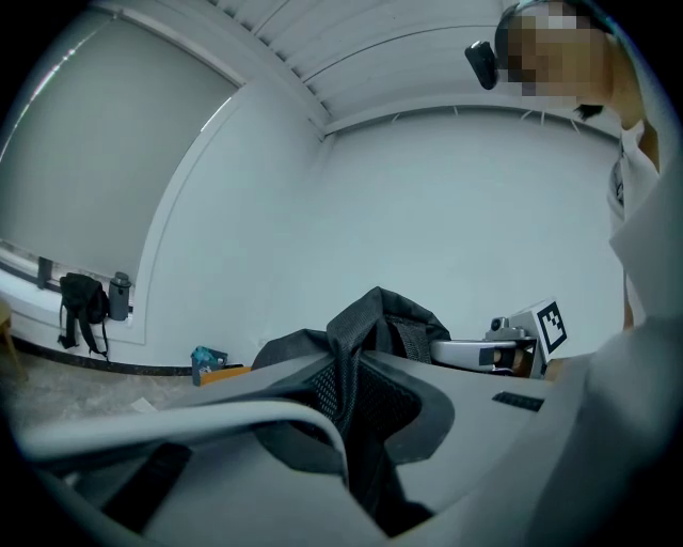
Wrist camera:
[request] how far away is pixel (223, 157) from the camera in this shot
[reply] It's roughly 87.6 cm from the lens.
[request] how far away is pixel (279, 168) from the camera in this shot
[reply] It's roughly 125.4 cm from the lens.
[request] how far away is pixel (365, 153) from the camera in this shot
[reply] It's roughly 129.9 cm from the lens.
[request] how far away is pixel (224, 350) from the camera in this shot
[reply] It's roughly 112.2 cm from the lens.
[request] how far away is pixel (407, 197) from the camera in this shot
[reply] It's roughly 101.2 cm from the lens.
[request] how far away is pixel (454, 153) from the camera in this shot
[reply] It's roughly 91.6 cm from the lens.
